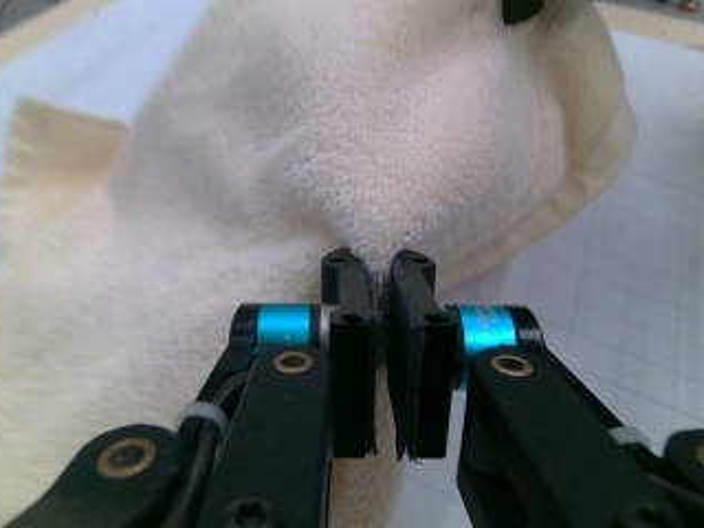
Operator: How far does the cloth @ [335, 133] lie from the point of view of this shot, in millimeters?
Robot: 143
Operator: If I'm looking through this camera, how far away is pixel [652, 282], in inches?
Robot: 10.2
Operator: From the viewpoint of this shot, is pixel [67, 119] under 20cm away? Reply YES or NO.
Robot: NO
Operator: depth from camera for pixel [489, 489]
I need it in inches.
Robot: 2.8
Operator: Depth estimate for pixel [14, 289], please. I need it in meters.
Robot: 0.215
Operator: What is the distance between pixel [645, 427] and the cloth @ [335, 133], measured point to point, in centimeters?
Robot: 18.4
